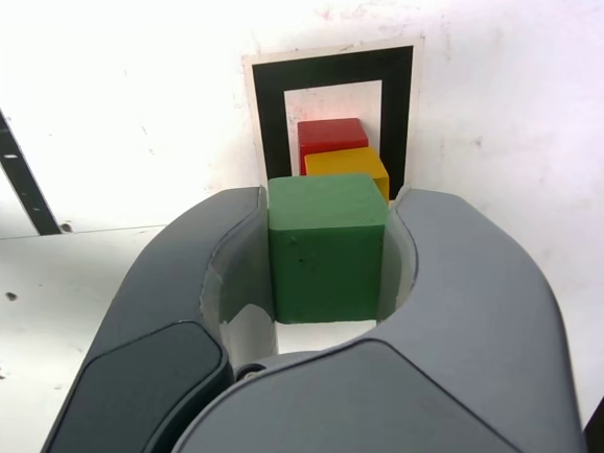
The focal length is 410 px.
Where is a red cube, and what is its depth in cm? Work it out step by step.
Pixel: (330, 135)
Edges: (299, 148), (368, 143)
Size in the image = sqrt((368 - 299)**2 + (148 - 143)**2) = 69 px
True size ~ 4.0 cm
Distance = focal length * true size / size in the image = 410 * 4.0 / 69 = 23.8 cm
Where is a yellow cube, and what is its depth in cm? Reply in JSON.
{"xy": [364, 160], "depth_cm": 22.1}
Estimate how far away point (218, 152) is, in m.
0.283
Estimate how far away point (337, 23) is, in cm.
23.6
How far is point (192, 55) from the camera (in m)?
0.247
